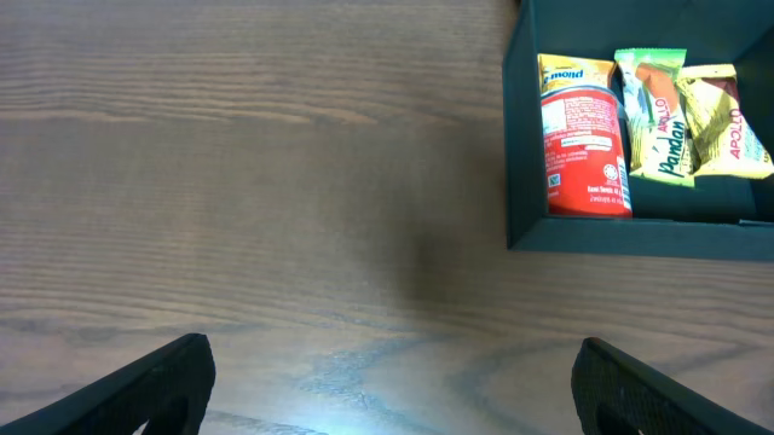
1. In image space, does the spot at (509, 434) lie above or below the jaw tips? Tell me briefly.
In the camera image, the spot at (509, 434) is below the jaw tips.
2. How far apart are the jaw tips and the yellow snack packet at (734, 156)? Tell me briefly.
approx 13.0 inches
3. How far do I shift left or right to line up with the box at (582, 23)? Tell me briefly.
Probably 6.1 inches right.
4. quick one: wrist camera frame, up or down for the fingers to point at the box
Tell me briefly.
Up, in its own frame.
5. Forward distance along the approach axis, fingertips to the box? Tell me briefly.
Close to 11.1 inches.
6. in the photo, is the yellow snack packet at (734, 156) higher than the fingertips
Yes.
